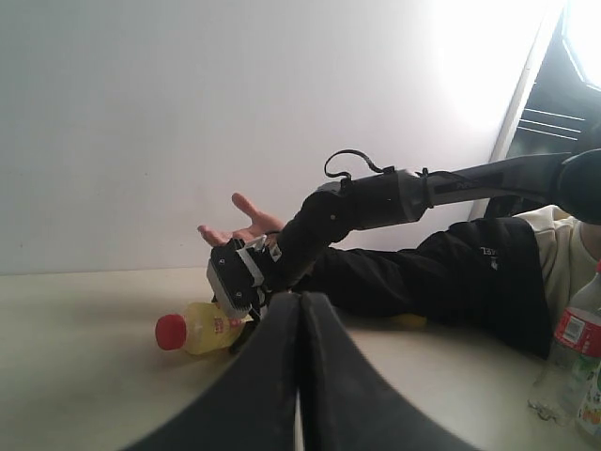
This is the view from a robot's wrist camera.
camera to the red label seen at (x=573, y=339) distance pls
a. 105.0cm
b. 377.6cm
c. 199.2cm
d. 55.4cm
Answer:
d
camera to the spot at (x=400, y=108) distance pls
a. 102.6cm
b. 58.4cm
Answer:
a
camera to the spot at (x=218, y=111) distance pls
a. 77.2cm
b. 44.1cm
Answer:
a
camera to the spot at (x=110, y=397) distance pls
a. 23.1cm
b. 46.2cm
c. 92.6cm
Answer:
b
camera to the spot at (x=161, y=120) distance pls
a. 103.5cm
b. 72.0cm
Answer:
b
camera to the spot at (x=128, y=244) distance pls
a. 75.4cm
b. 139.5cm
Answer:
a
